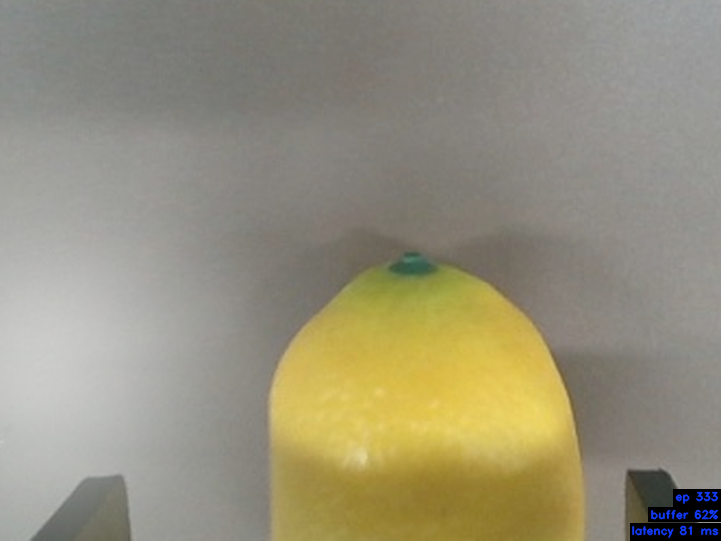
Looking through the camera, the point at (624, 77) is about 17.0 centimetres away.
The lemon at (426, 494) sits 14.5 centimetres from the camera.
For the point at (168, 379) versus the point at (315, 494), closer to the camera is the point at (315, 494).
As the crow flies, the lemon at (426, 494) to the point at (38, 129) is 12.0 centimetres.
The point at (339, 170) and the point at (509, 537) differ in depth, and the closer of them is the point at (509, 537).
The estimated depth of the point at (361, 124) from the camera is 18.3 centimetres.
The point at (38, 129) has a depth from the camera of 19.5 centimetres.
